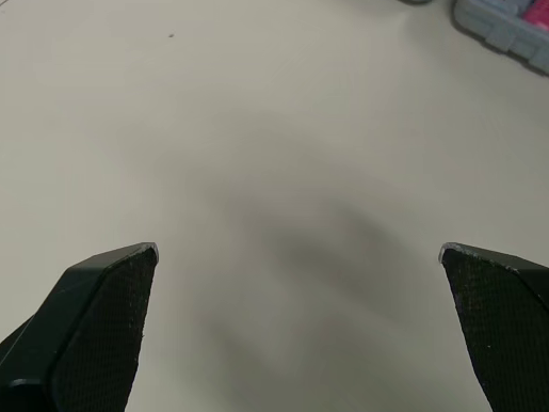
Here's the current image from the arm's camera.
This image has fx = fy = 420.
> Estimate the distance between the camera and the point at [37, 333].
2.3 inches
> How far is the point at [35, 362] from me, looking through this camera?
2.1 inches
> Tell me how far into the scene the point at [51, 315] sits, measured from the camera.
2.4 inches
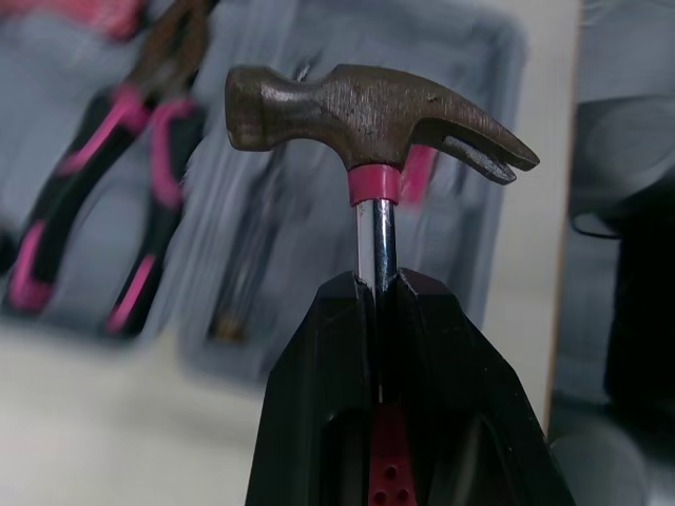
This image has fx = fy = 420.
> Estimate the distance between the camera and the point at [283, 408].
2.4 inches
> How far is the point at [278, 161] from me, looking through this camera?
7.1 inches
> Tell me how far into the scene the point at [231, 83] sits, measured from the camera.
3.8 inches
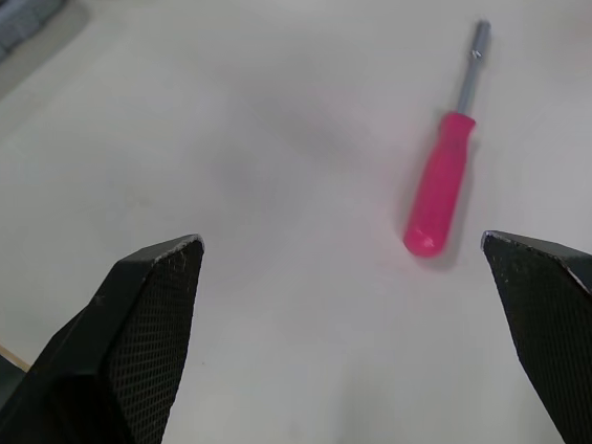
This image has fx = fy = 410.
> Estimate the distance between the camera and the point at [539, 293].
3.0 inches
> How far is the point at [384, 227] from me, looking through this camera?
9.0 inches
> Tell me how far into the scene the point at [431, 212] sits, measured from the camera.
8.5 inches
